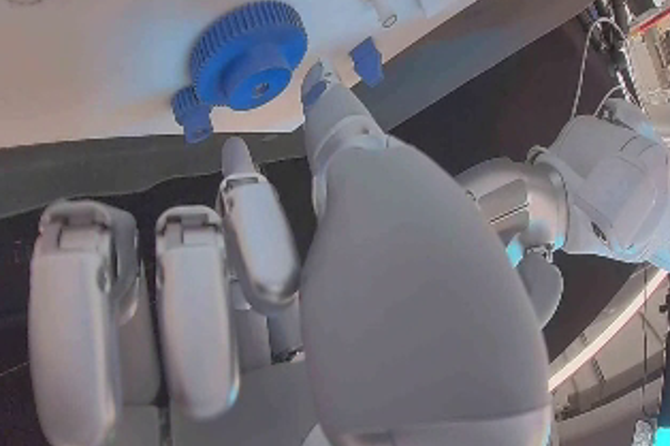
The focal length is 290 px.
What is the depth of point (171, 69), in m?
0.14
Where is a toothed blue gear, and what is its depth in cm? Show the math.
Pixel: (248, 56)
Edges: (194, 84), (305, 28)
Size in the image = √((305 - 194)² + (84 - 28)²) = 124 px
Actual size ≈ 6.0 cm
Depth = focal length · actual size / size in the image = 290 · 6.0 / 124 = 14.0 cm
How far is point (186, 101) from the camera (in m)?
0.15
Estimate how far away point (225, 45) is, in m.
0.12
